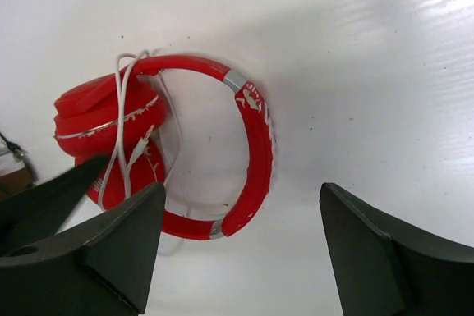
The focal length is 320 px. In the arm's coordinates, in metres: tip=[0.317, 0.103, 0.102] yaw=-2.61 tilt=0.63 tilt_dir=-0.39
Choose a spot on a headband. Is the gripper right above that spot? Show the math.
Headband: at (254, 146)
Where the gripper would land: (305, 119)
Gap right in the image ≈ -0.032 m
Gap up in the image ≈ -0.018 m
Image right, in the arm's axes = (cos(yaw), sin(yaw)) = (cos(-2.61), sin(-2.61)) = (-0.862, -0.507)
Image up, in the arm's axes = (-sin(yaw), cos(yaw)) = (0.507, -0.862)
Move = gap right * image right + gap up * image up = -0.032 * (-0.862, -0.507) + (-0.018) * (0.507, -0.862) = (0.018, 0.032) m
New position = tip + move = (0.317, 0.103) + (0.018, 0.032) = (0.335, 0.135) m
Distance to move = sqrt(0.018^2 + 0.032^2) = 0.037 m
Lined up (within 0.02 m)? 0.037 >= 0.02, so no
